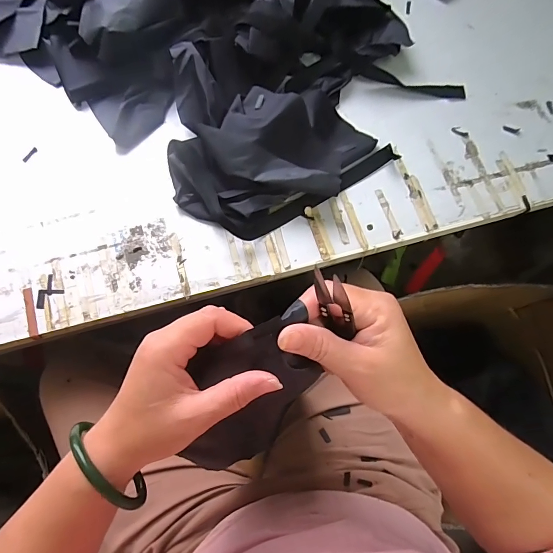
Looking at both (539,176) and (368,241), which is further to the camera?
(539,176)

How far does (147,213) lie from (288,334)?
0.32 m

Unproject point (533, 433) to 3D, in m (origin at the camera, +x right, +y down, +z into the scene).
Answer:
(0.572, 0.363, 0.849)

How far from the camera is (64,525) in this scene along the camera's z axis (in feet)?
0.65

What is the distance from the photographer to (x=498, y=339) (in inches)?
35.56

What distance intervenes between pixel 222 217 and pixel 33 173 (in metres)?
0.27

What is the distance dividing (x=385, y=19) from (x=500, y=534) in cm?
63.0

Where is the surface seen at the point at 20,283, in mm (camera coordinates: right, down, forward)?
(-318, 10, 412)

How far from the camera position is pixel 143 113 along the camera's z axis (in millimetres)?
496

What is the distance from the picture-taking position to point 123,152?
49.0cm

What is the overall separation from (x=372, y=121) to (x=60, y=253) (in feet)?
1.49

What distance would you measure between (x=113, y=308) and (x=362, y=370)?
315 millimetres

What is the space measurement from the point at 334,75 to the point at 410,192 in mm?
191

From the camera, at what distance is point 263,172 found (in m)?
0.45

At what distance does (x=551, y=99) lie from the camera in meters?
0.58

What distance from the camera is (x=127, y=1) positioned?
44.8cm

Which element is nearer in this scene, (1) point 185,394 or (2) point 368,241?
(1) point 185,394

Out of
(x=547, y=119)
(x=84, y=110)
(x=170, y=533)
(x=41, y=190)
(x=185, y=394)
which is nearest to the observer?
(x=185, y=394)

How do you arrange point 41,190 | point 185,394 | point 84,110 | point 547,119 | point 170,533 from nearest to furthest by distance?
point 185,394 < point 170,533 < point 41,190 < point 84,110 < point 547,119

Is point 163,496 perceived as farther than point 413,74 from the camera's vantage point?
No

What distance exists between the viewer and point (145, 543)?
0.39 metres

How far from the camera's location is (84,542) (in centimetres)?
21.5

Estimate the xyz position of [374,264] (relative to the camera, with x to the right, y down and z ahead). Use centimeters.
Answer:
(25.7, -2.2, 103.0)
